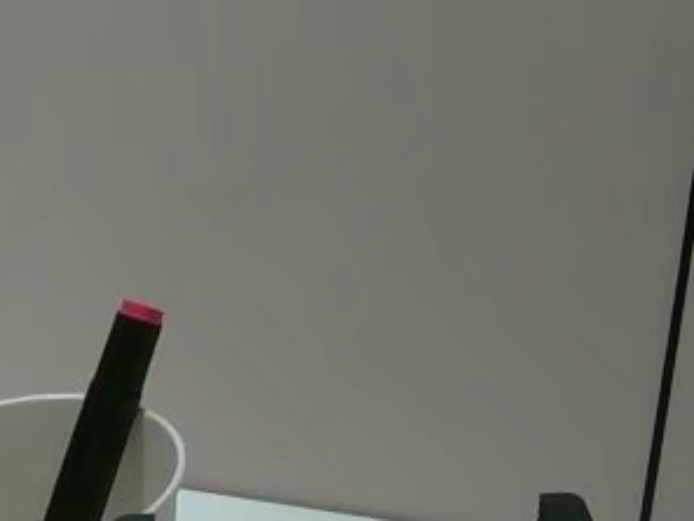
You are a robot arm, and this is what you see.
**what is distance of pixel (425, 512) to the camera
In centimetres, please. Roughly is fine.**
44 cm.

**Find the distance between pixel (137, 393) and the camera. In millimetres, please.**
300 mm.

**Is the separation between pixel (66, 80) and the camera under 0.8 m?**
Yes.

